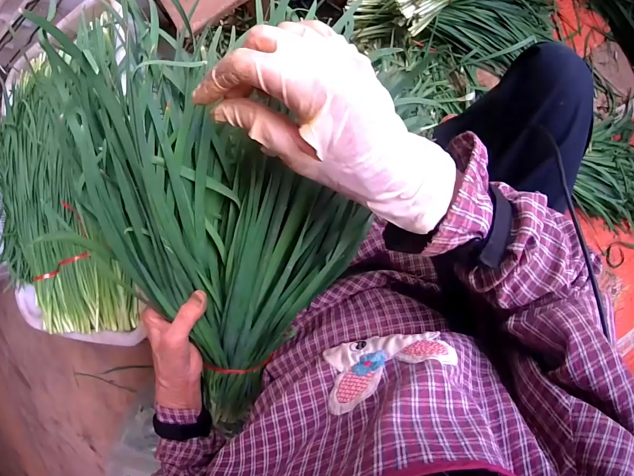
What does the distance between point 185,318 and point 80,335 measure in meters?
0.374

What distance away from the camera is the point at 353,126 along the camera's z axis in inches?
6.58

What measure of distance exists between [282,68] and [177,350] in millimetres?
277

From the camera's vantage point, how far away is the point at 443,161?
201 mm

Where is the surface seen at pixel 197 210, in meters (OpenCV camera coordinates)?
(-0.098, -0.022, 0.268)

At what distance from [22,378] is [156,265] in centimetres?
171.7

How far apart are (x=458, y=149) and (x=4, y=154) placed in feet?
2.585

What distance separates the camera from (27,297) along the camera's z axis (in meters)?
0.588

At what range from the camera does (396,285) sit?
1.347ft

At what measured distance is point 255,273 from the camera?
1.054 feet

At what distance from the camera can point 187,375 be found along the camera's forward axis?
1.073 feet

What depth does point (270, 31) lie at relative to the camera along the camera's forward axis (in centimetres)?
16.1

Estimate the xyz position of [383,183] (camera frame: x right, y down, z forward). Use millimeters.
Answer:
(38, -29, 185)

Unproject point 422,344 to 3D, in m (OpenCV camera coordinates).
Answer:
(0.090, 0.086, 0.263)

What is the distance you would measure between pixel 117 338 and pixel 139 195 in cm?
38.8

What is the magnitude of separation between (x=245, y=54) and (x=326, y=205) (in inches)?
6.47

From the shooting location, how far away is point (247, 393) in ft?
1.341

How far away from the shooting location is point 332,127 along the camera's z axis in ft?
0.540
